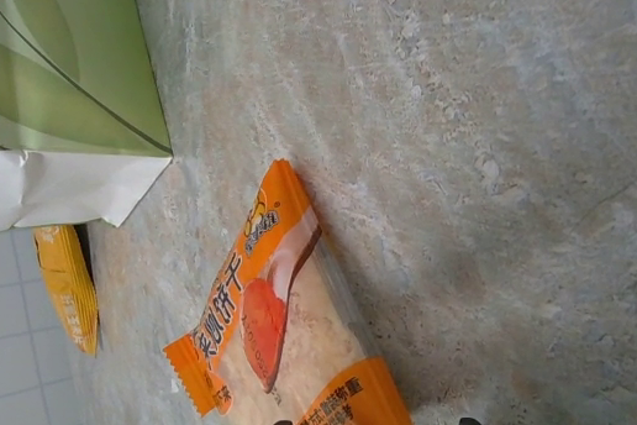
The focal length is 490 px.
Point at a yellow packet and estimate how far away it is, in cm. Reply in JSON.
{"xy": [61, 260], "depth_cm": 35.1}
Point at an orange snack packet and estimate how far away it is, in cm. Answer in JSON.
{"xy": [280, 349], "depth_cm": 12.0}
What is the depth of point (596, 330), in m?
0.076
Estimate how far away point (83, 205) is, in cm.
24.0
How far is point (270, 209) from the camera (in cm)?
12.3
